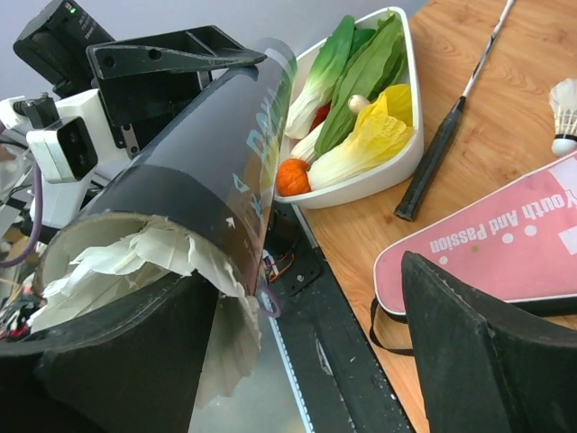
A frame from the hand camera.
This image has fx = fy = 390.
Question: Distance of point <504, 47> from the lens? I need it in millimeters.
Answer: 566

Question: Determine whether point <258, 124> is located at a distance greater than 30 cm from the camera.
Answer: no

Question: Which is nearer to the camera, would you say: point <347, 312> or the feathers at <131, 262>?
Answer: feathers at <131, 262>

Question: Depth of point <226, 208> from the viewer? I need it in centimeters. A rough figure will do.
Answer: 13

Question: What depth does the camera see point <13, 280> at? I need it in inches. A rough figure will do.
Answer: 148

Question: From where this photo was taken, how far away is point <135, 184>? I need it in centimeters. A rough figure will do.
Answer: 12

